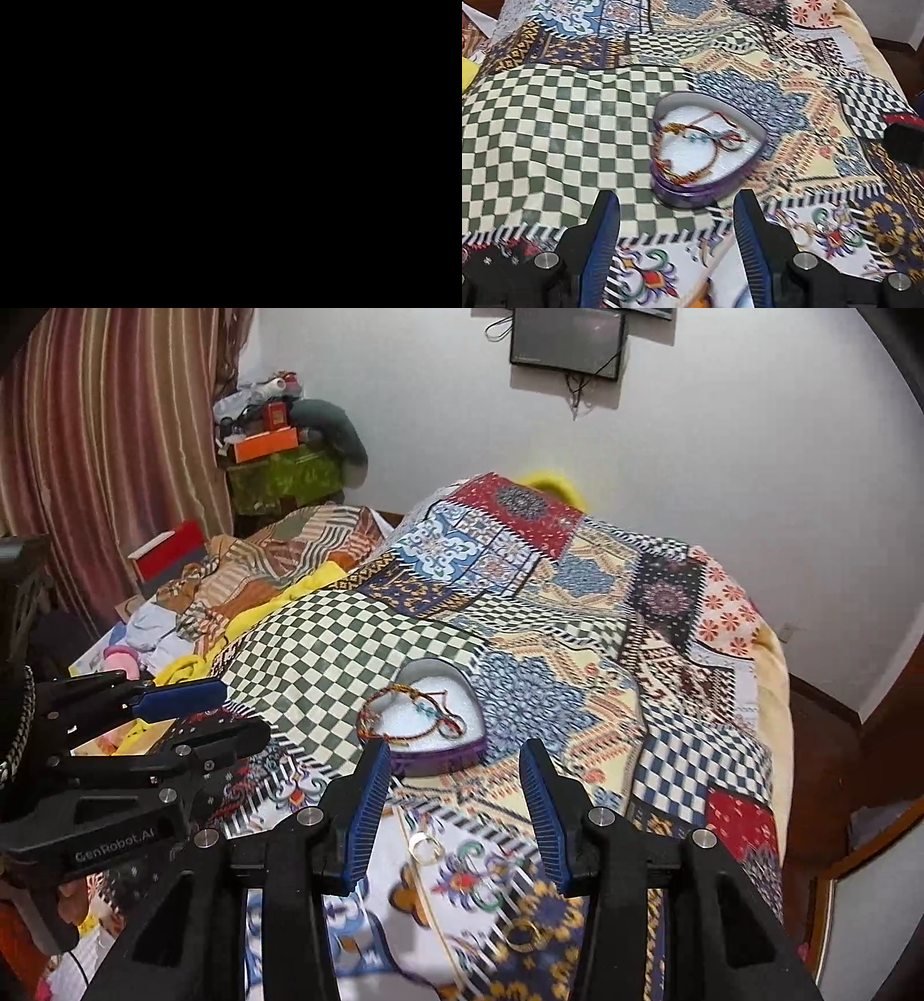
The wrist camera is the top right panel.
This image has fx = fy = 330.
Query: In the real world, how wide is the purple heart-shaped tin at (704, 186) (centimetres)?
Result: 8.8
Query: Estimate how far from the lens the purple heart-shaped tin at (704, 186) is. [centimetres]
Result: 23.4
